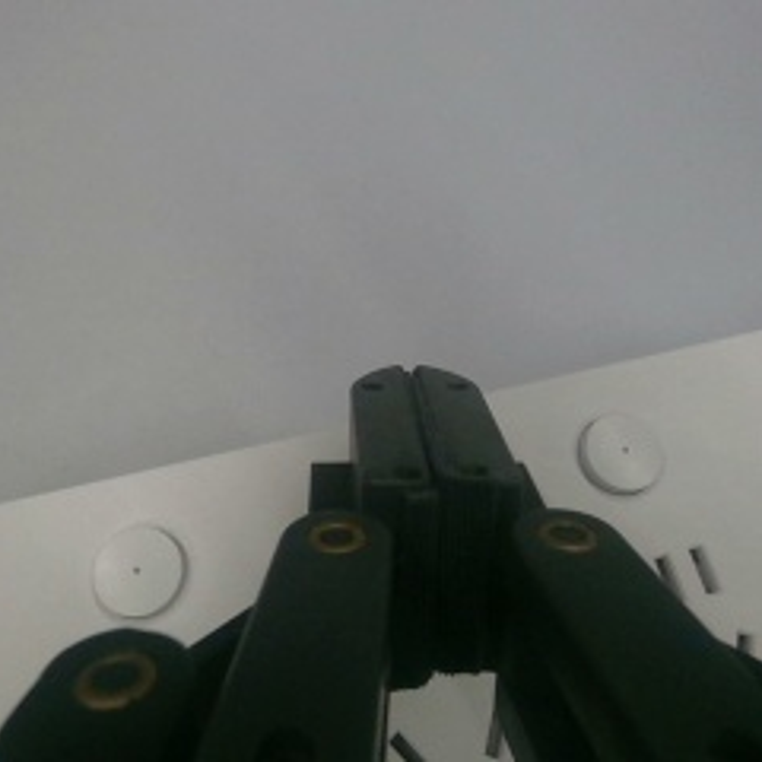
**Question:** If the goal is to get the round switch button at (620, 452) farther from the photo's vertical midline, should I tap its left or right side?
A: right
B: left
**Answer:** B

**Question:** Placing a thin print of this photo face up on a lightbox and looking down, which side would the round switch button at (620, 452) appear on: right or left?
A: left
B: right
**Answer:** B

